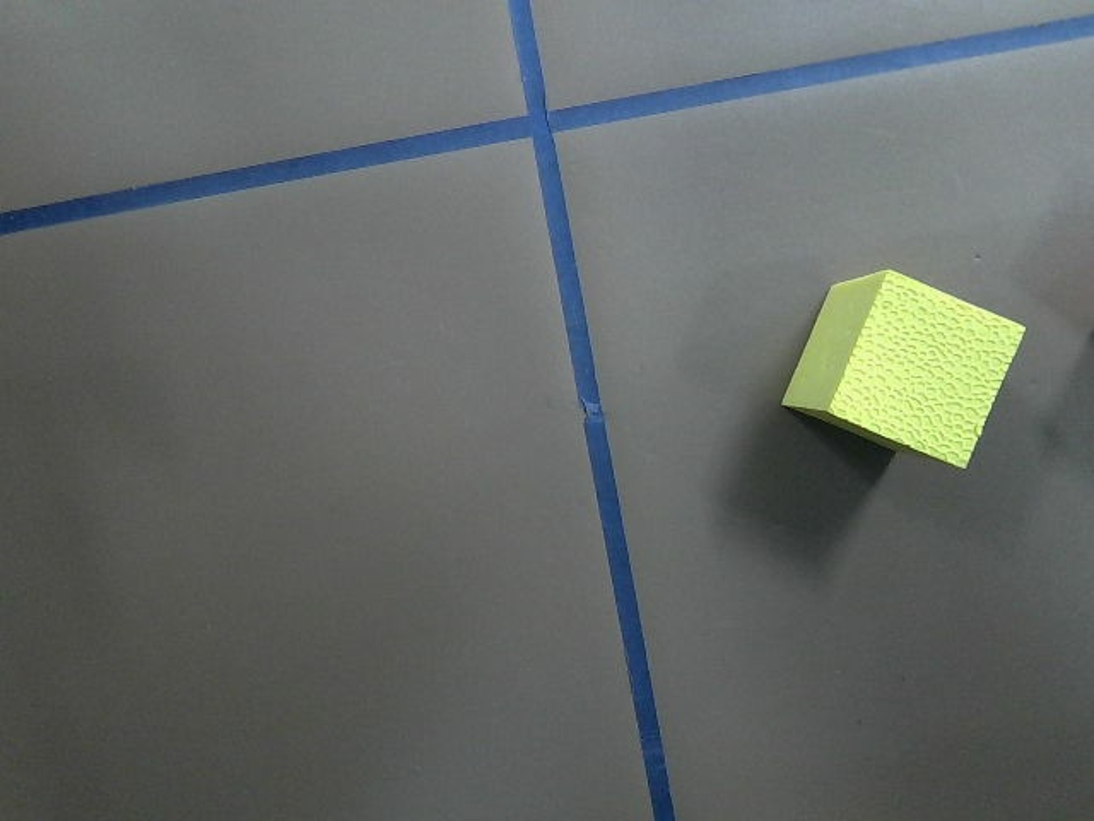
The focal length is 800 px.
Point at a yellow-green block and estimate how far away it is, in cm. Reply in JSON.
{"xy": [906, 363], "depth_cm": 31.1}
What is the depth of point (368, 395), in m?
0.370
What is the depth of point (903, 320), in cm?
31.0
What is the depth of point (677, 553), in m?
0.375
